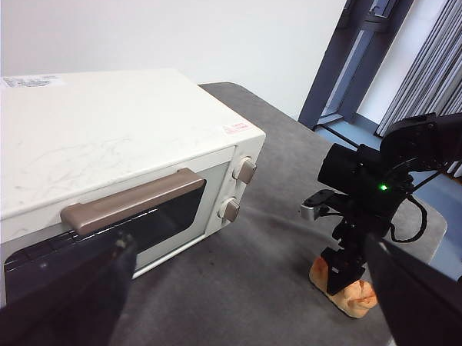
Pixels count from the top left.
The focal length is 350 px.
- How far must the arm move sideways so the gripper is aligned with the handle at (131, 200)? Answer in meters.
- Left 0.107 m.
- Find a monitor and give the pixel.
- I'd need a view that shows the monitor, and this one doesn't.
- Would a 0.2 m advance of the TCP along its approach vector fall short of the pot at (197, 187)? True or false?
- The camera can't see the pot from here.
